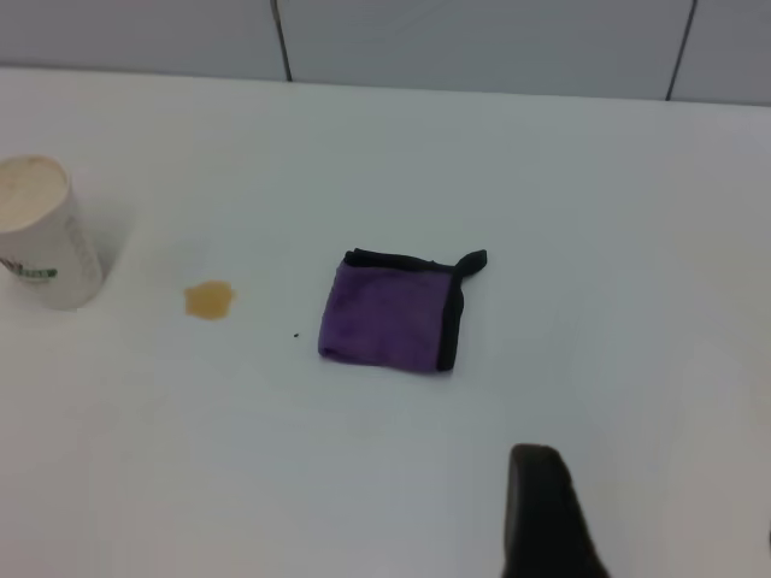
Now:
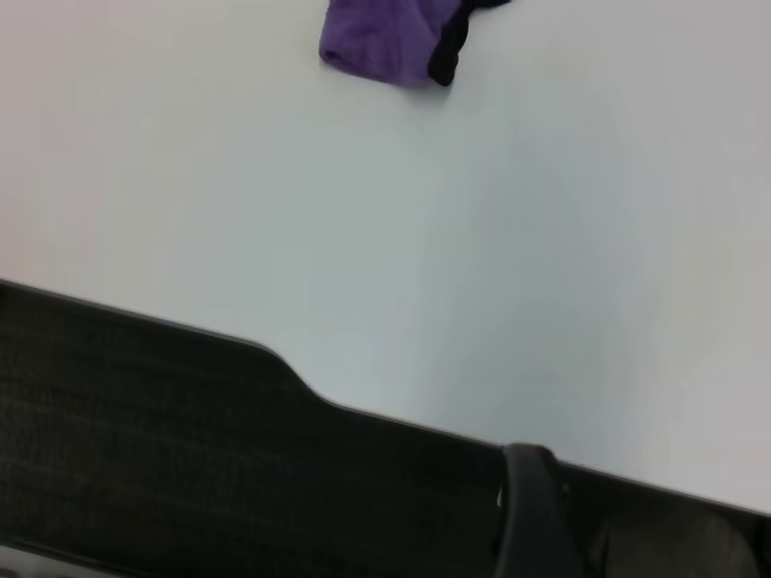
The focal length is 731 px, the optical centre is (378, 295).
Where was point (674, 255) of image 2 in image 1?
[706, 525]
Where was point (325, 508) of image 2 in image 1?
out of view
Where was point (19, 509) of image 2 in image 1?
out of view
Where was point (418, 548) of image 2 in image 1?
out of view
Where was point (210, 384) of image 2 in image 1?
out of view
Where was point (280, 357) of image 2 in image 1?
out of view
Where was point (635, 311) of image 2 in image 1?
out of view
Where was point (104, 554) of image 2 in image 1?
out of view
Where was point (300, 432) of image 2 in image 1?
out of view
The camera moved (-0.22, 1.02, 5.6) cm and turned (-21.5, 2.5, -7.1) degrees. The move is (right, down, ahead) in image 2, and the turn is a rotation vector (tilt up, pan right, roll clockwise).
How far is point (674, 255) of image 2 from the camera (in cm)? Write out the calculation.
In image 1: (706, 525)
Lens distortion: small
With the camera's turn undone = (706, 525) rotated by (21.5, -2.5, 7.1) degrees = (640, 276)
Parallax in x = 640 - 674 = -34 px
Pixels from centre = 640 - 378 = 262 px
Depth = (focal length * move right - pixels from centre * move ahead) / parallax = (731 * (-0.22) - 262 * 5.6) / (-34) = (-160.82 - 1467.2) / (-34) = -1628.02 / (-34) = 47.9 cm
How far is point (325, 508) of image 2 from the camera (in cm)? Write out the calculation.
In image 1: out of view, so can't triangulate
Depth by eye ~ 141.9 cm
